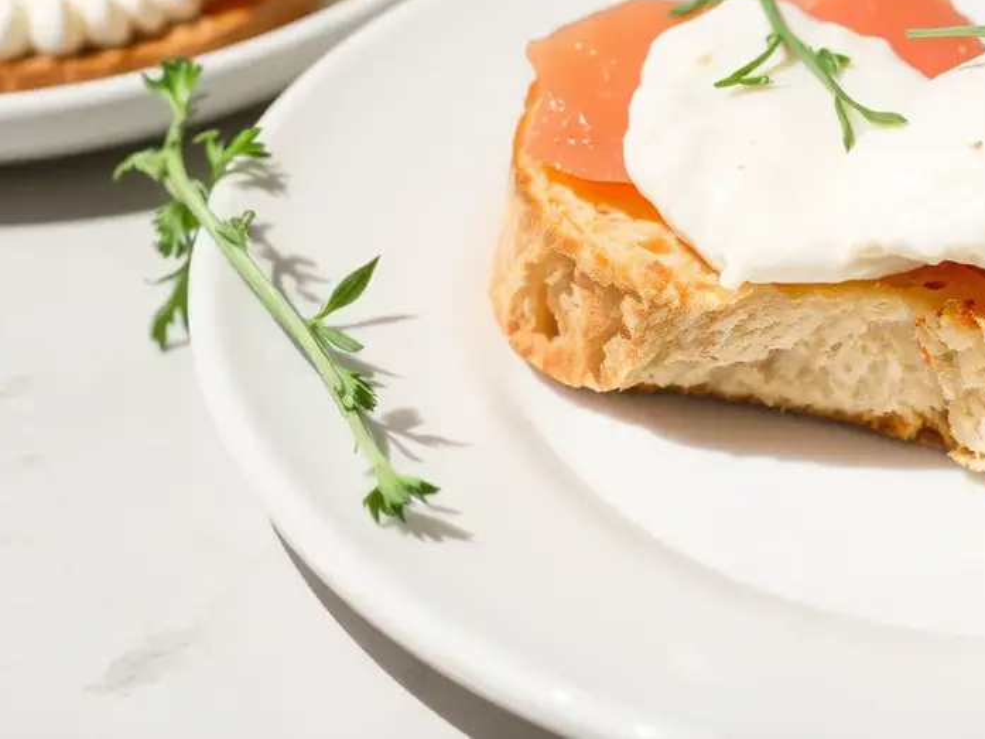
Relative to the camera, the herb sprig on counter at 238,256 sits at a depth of 33.9 centimeters.
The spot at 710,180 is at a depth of 33.2 centimeters.
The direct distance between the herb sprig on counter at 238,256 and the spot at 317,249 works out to 1.6 centimeters.
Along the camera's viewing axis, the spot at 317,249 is 35.4 centimeters out.
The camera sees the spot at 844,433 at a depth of 34.5 centimeters.
